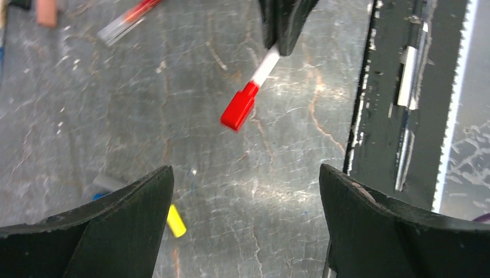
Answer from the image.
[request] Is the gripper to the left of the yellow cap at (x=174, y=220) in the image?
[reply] no
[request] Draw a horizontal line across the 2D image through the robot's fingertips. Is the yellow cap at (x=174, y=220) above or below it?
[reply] below
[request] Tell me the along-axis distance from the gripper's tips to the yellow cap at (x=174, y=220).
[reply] 1.4 centimetres
